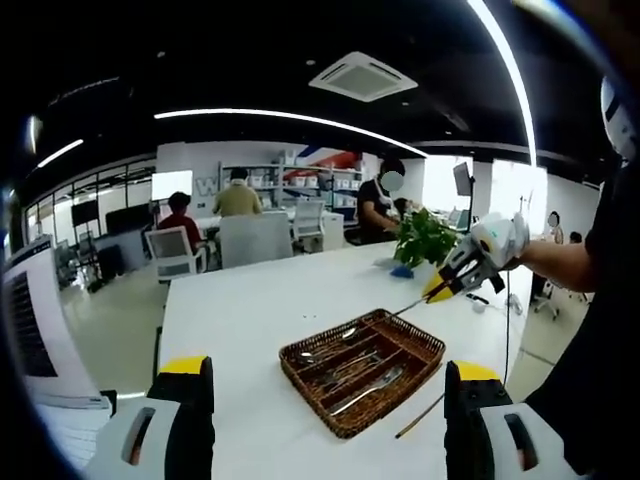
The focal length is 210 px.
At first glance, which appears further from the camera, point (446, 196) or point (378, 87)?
point (446, 196)

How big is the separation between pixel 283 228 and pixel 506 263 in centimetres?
124.2

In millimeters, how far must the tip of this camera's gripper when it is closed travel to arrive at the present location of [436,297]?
252

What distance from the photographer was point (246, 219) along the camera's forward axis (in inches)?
48.00

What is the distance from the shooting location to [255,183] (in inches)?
186.75

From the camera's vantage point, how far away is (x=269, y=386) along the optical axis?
39.9cm

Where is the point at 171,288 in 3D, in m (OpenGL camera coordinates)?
(-0.760, -0.128, -0.780)

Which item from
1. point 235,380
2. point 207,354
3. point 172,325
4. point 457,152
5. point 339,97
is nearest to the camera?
point 235,380

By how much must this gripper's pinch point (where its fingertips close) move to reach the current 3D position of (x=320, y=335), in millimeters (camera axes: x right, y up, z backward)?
(-29, -141, -399)

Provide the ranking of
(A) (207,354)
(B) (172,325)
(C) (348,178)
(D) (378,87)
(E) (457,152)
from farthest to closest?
(C) (348,178)
(E) (457,152)
(D) (378,87)
(B) (172,325)
(A) (207,354)

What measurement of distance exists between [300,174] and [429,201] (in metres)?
3.794

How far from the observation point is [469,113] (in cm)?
241.8

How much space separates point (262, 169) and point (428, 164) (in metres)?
4.793

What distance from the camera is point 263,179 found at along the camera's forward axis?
4997mm

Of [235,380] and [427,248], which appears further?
[427,248]

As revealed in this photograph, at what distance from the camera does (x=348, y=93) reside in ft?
6.759

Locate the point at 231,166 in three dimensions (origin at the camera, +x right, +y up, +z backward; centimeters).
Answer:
(-254.4, 238.0, -449.6)

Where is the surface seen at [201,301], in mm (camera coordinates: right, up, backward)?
(-519, -159, -711)

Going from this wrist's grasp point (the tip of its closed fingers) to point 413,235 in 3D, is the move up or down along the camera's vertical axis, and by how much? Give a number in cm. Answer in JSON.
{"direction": "up", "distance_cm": 16.0}

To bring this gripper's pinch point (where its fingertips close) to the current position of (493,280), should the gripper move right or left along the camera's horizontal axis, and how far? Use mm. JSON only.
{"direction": "right", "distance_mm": 258}

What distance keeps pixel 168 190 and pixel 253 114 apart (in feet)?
8.887

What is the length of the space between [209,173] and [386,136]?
4.605 meters

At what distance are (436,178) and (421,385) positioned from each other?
20.607 feet

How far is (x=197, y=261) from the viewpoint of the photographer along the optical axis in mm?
1799

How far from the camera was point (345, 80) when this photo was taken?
1727 millimetres

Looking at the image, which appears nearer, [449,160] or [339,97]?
[339,97]

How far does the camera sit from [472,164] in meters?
4.414
